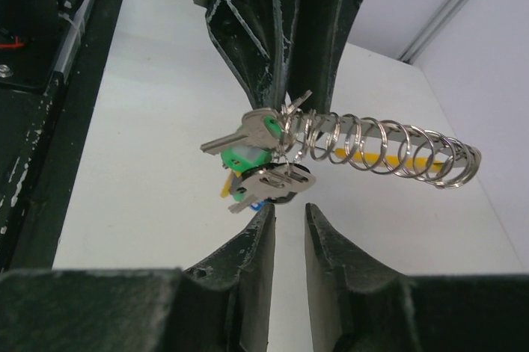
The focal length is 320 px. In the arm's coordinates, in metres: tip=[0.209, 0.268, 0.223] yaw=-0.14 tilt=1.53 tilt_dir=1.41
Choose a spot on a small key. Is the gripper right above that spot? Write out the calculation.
Small key: pixel (254, 135)
Spot straight below the gripper: (201, 313)
Offset right in the picture ≈ -0.022 m (measured parallel to the ground, though from here the point appears right of the landing spot)
Offset up in the picture ≈ 0.029 m
Picture right, in the arm's axes = (cos(yaw), sin(yaw)) = (cos(-0.14), sin(-0.14)) = (0.990, -0.140)
Picture up, in the arm's axes = (-sin(yaw), cos(yaw)) = (0.140, 0.990)
Move = offset right · picture right + offset up · picture up = -0.022 · (0.990, -0.140) + 0.029 · (0.140, 0.990) = (-0.018, 0.032) m
Target = tip + move = (0.209, 0.268) + (-0.018, 0.032) = (0.191, 0.300) m
Length of the move = √((-0.018)² + 0.032²) = 0.037 m
Lined up (within 0.02 m)? 0.037 ≥ 0.02, so no
